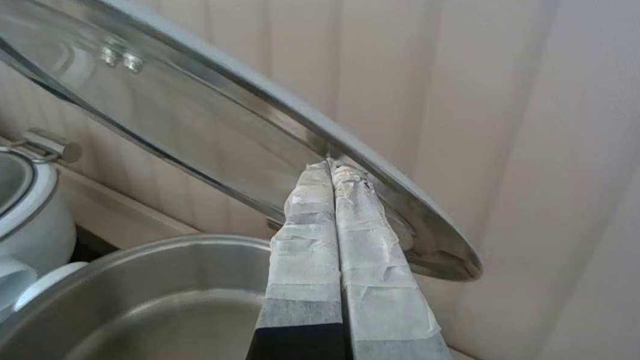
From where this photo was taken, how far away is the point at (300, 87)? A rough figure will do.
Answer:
14 in, roughly.
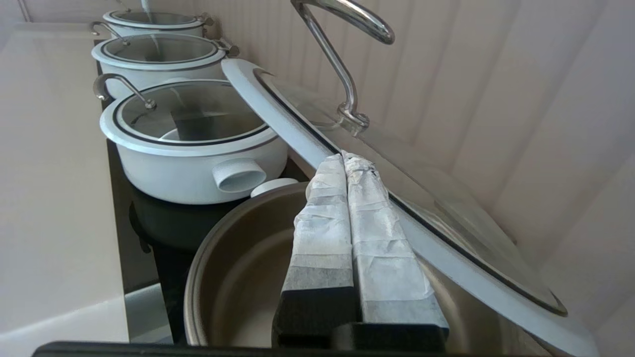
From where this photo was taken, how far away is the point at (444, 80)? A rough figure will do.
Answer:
16 in, roughly.
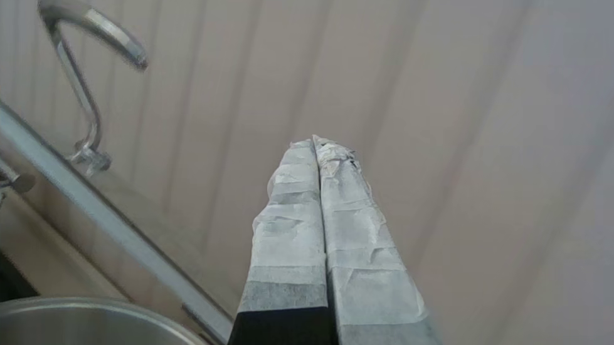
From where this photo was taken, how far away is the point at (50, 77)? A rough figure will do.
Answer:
24 in, roughly.
